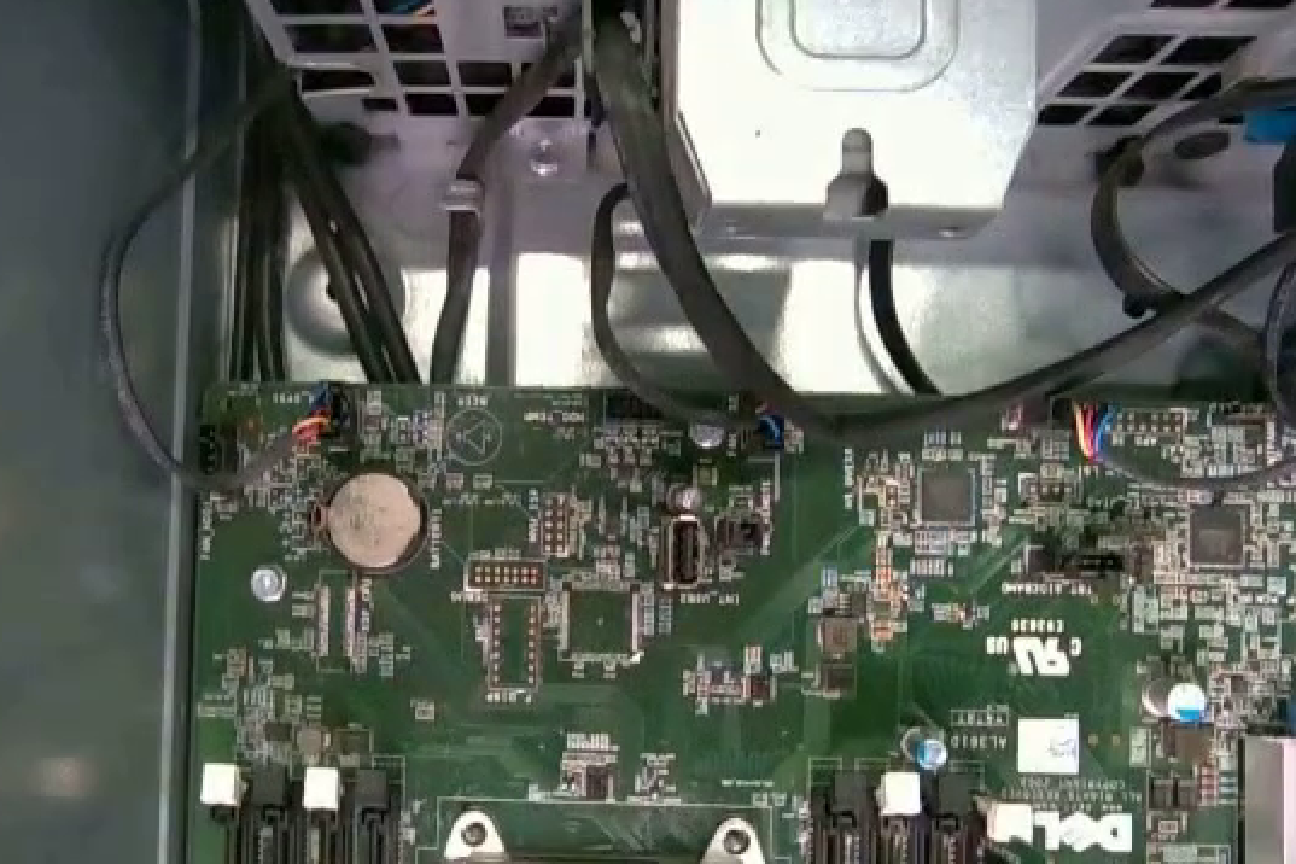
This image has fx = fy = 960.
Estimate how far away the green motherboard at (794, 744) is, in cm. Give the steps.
Physical size ≈ 22.5 cm
Edge pixels: (194, 728), (1243, 756)
Size in pixels = sqrt((1243 - 194)^2 + (756 - 728)^2) = 1049 px
Depth = focal length * physical size / size in pixels = 960 * 22.5 / 1049 = 20.6 cm
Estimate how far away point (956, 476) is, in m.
0.21
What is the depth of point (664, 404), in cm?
20.4
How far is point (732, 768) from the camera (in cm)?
20.5
